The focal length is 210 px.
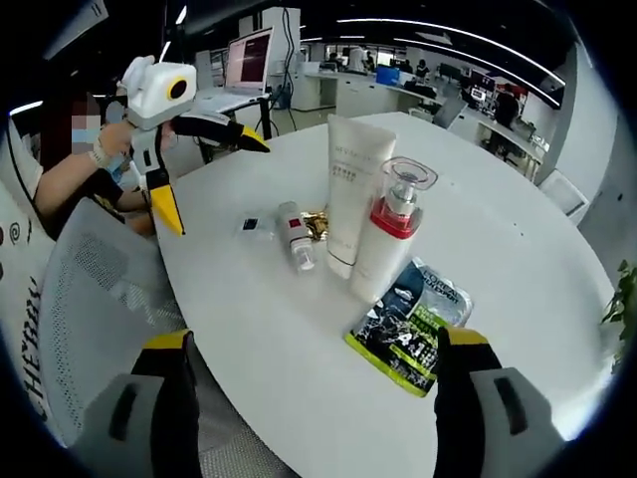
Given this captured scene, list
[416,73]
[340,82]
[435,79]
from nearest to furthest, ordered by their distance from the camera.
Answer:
[340,82] → [435,79] → [416,73]

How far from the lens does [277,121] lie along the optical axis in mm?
2833

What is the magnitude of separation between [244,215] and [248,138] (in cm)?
14.3

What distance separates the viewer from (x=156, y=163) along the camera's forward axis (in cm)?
14.8

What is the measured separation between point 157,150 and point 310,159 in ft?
1.22

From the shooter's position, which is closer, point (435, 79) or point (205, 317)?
point (205, 317)

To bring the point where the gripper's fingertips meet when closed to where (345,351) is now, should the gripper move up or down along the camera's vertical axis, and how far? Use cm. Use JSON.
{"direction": "down", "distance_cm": 6.4}

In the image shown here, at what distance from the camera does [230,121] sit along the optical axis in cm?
22.3

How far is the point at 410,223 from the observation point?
0.15 meters

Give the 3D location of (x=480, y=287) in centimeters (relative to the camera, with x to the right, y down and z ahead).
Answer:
(25.1, 7.3, 24.3)

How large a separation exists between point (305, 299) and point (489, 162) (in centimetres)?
86.4

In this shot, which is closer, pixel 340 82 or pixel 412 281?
pixel 412 281

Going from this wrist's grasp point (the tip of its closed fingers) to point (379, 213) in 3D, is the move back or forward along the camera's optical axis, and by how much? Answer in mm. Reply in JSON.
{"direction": "forward", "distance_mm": 30}

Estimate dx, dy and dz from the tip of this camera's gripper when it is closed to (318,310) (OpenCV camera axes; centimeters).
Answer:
(-0.9, 2.7, 10.8)

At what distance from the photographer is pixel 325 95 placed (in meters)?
3.10

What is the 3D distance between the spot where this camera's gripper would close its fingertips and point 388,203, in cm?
9.7

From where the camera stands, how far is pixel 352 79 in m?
2.21

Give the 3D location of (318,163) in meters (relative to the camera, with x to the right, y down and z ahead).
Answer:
(0.007, -0.176, 0.467)

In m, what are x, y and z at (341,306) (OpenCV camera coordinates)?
(0.031, 0.079, 0.239)

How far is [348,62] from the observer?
3.13m

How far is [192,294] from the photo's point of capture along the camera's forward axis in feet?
0.80

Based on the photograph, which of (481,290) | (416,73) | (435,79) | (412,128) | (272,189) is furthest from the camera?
(416,73)

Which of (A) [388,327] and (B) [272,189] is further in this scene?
(B) [272,189]

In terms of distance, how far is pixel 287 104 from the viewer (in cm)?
325.3

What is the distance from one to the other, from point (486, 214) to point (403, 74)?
2.81m

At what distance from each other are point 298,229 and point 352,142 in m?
0.16

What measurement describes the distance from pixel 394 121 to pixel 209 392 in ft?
3.34
